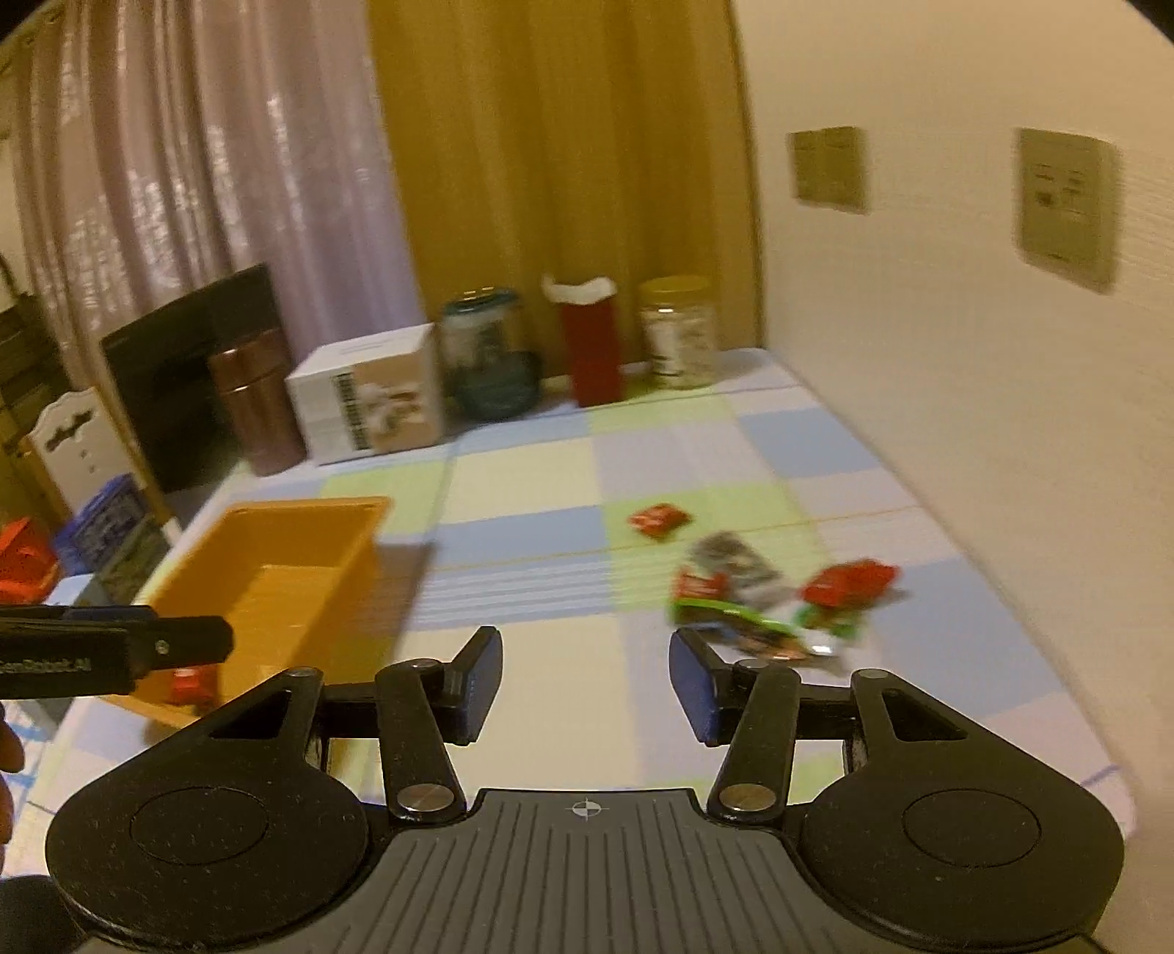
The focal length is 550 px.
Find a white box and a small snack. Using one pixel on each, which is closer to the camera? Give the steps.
White box: pixel (368, 395), depth ≈ 65.1 cm
Small snack: pixel (654, 521), depth ≈ 46.6 cm
Compare the depths: 46.6 < 65.1
Closer: small snack
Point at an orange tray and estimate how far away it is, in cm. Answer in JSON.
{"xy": [287, 571], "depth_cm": 50.5}
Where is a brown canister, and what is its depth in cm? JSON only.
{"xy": [250, 372], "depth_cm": 63.7}
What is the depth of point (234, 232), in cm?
130.9
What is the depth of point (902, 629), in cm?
33.7
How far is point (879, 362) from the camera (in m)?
0.485
